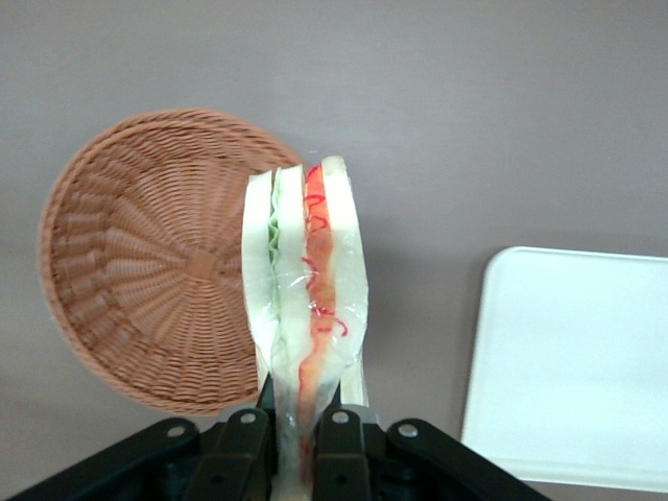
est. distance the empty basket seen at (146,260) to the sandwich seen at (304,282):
332 mm
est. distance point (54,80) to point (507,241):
488 mm
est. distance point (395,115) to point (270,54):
135 mm
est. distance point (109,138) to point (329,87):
207 mm
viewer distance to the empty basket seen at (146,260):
420 mm
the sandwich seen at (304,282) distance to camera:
146 mm
